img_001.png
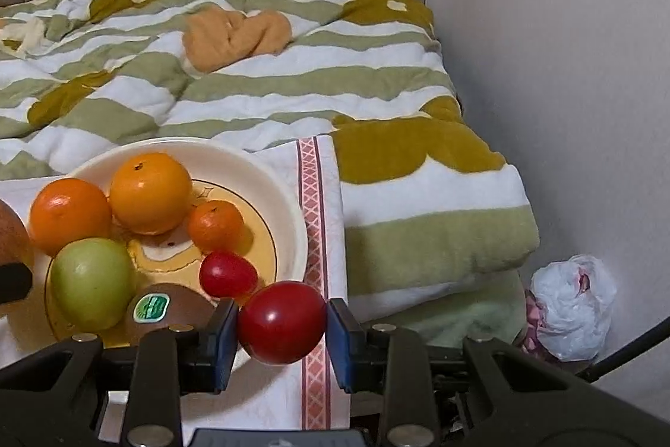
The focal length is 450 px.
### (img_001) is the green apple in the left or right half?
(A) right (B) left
B

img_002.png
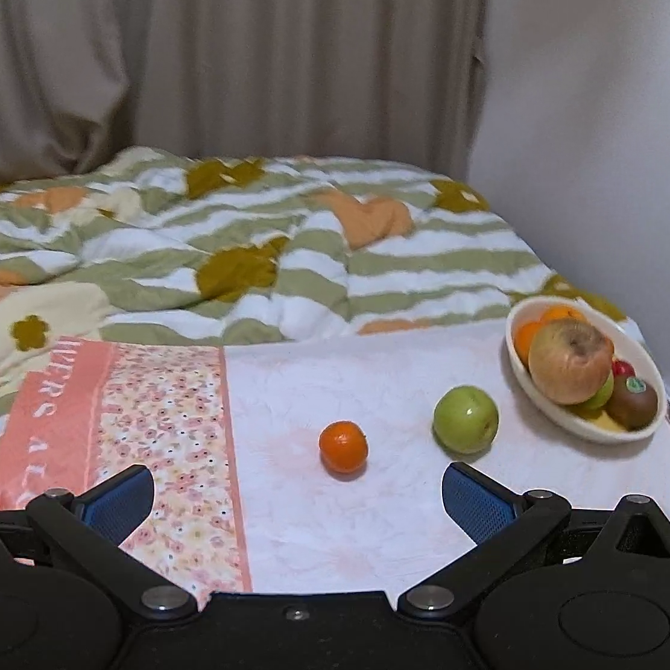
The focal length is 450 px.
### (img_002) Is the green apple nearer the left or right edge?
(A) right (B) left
A

